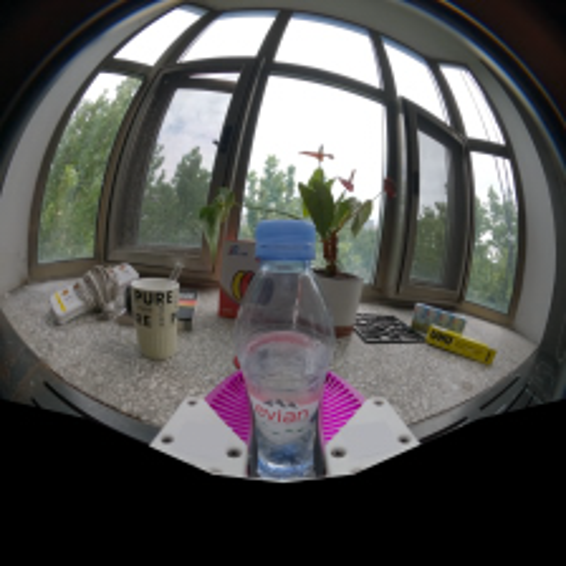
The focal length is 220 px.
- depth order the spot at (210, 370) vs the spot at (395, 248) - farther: spot at (395, 248)
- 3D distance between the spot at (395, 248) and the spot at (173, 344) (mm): 924
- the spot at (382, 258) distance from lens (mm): 948
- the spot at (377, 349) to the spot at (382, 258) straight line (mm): 581
